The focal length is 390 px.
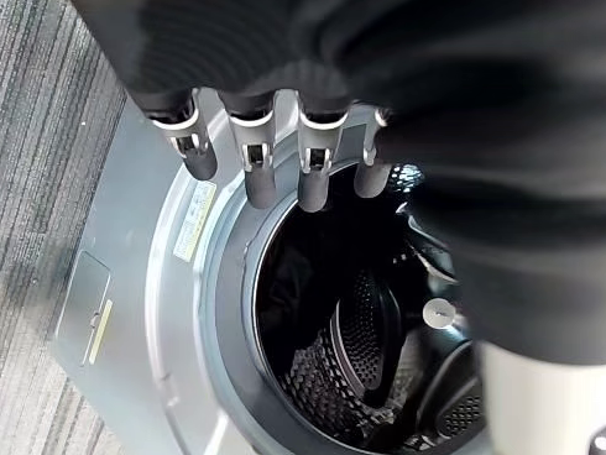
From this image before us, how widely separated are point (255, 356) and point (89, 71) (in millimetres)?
379

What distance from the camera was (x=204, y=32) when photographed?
69mm

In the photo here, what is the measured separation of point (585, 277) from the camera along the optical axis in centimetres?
4.8

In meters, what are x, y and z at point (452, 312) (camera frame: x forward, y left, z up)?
(0.596, -0.233, -0.134)

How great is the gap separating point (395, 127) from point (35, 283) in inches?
21.45

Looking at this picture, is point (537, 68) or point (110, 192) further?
point (110, 192)

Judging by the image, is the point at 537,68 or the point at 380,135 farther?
the point at 380,135

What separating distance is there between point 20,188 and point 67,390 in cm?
29.8

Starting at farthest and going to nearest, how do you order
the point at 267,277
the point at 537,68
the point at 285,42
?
1. the point at 267,277
2. the point at 285,42
3. the point at 537,68

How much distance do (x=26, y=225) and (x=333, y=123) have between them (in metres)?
0.468

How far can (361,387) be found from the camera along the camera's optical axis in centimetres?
65.0

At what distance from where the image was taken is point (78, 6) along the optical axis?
69mm

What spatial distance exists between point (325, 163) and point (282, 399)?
275mm

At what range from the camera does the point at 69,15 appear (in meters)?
0.430

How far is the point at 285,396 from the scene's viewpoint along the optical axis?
0.355 meters

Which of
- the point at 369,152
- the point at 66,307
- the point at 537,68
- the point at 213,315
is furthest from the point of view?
the point at 66,307

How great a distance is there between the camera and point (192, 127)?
5.27 inches

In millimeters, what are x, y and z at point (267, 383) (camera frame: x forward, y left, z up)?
(363, 35, -154)

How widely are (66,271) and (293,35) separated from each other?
528mm

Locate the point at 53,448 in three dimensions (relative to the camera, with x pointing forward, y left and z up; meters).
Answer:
(0.544, 0.378, -0.335)

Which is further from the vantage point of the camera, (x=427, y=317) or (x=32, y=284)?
(x=427, y=317)

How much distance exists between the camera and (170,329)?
38.1cm

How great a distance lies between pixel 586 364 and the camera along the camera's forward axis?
5.3cm
